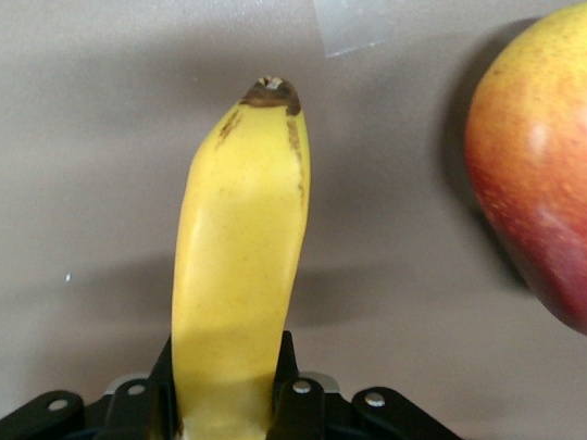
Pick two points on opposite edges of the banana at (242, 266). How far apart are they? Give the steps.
True size ≈ 3.3 cm
Edge pixels: (175, 255), (293, 275)
Size in the image = √((293 − 175)² + (275 − 255)²) = 120 px
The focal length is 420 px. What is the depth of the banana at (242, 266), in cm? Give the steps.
Distance = focal length × true size / size in the image = 420 × 3.3 / 120 = 11.6 cm
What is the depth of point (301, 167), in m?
0.11
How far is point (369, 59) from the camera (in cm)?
15.5
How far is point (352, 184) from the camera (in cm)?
17.4
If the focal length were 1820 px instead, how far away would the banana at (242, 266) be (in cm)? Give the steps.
Distance = focal length × true size / size in the image = 1820 × 3.3 / 120 = 50.0 cm
